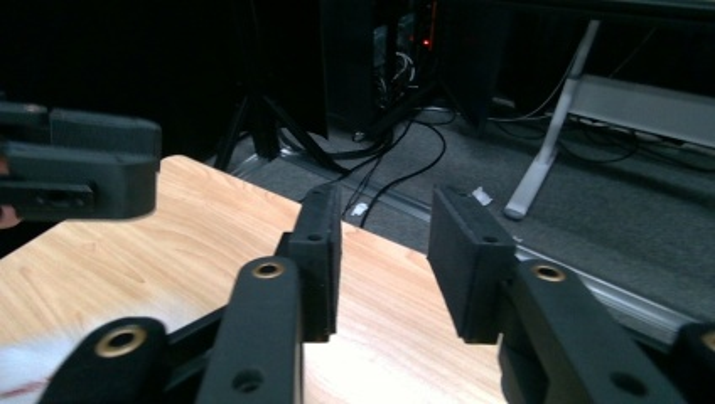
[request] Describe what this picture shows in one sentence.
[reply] An open black gripper is held over a light wood-look tabletop, with another dark device at the left and black cables lying on a grey floor beyond.
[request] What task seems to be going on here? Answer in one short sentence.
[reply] No clear task is under way; the gripper is open with nothing between its fingers.
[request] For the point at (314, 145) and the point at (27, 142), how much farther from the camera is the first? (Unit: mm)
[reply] 1323
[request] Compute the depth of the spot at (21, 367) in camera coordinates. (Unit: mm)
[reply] 325
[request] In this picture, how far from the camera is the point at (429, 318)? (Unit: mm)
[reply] 337
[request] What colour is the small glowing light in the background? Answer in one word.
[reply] Red
